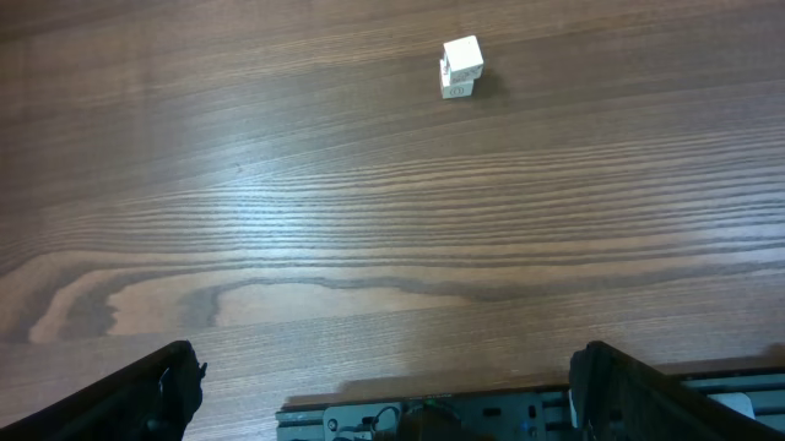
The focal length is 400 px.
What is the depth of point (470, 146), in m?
0.412
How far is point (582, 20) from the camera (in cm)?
41.6
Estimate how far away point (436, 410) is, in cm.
35.0
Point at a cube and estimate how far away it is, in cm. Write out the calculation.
Position in the image: (461, 49)
Edge pixels: (458, 40), (469, 80)
Apparent size = √((469 - 458)² + (80 - 40)²) = 41 px
True size ≈ 3.7 cm
Distance = focal length × true size / apparent size = 400 × 3.7 / 41 = 36.1 cm
